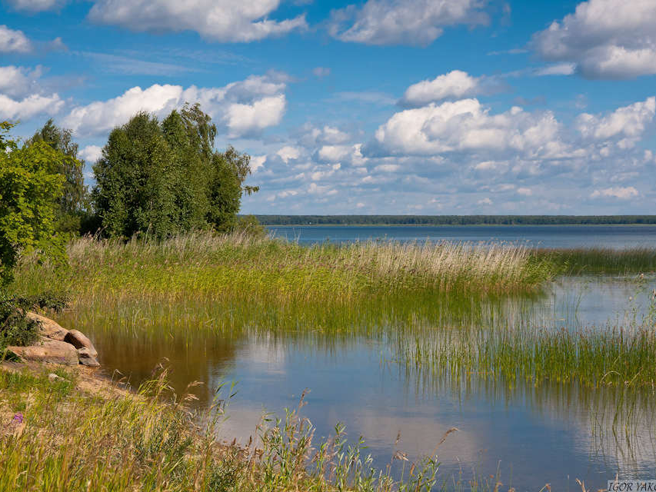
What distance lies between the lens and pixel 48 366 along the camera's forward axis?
8.58m

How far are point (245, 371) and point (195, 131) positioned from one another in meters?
32.1

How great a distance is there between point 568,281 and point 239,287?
15.0 m

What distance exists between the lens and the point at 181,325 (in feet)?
43.3

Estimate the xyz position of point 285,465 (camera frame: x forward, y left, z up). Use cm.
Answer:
(408, 29, -153)

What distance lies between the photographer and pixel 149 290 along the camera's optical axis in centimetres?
1537

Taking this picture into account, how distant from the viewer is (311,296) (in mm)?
16247

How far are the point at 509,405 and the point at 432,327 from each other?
5009mm

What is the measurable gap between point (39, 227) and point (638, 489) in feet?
27.4

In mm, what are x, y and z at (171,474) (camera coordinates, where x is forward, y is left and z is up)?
(4049, 1079, -1582)

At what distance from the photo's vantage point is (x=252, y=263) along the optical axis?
17606 millimetres

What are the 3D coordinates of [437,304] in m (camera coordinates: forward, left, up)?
(16.09, -2.99, -1.61)

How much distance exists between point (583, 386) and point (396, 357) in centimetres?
317

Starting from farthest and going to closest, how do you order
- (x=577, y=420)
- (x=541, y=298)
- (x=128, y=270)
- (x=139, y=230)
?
(x=139, y=230), (x=541, y=298), (x=128, y=270), (x=577, y=420)

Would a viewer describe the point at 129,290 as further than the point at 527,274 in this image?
No

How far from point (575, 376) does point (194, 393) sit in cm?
596

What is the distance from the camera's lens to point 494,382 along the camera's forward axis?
9.26m

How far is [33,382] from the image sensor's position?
7.08m

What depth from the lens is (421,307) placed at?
15.7m

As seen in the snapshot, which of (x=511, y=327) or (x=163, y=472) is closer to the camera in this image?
(x=163, y=472)

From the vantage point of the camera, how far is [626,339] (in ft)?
33.7

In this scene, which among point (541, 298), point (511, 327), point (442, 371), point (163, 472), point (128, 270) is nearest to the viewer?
point (163, 472)

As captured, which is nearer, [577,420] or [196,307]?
[577,420]
